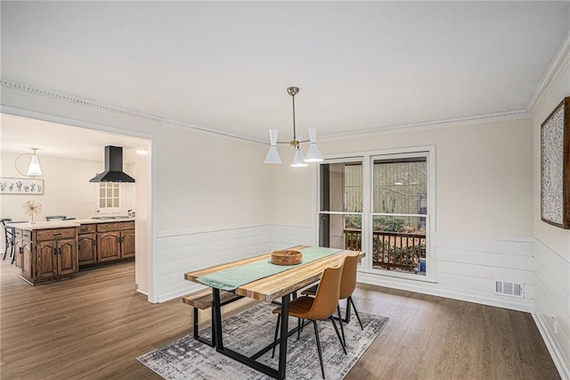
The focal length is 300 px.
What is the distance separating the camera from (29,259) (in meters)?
4.96

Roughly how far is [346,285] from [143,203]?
9.98 ft

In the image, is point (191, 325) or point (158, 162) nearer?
point (191, 325)

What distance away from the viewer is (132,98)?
3215 millimetres

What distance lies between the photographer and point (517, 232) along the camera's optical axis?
3.77 meters

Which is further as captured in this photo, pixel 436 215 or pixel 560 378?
pixel 436 215

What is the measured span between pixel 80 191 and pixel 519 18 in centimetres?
947

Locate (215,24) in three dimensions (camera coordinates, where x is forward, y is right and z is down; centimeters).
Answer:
(182, -42, -99)

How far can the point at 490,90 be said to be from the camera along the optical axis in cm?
300

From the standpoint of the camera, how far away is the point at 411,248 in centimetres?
466

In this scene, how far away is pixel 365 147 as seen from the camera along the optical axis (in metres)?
4.90

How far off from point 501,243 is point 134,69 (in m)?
4.54

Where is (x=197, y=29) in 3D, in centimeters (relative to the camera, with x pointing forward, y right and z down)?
(188, -54, -99)

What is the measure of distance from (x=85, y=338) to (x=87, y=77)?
251 cm

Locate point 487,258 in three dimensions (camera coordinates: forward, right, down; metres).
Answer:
(3.96, 2.65, 0.89)

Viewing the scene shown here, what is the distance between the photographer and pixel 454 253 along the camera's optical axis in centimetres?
419

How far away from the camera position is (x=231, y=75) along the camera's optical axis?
103 inches

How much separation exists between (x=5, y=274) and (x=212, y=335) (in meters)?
5.06

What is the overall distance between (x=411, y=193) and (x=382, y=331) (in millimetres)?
2208

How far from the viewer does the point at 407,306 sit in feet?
12.7

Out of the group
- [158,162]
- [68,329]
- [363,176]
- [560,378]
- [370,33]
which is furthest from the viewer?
[363,176]

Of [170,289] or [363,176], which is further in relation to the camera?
[363,176]

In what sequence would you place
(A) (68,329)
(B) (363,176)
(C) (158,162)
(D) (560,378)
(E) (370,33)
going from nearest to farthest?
1. (E) (370,33)
2. (D) (560,378)
3. (A) (68,329)
4. (C) (158,162)
5. (B) (363,176)
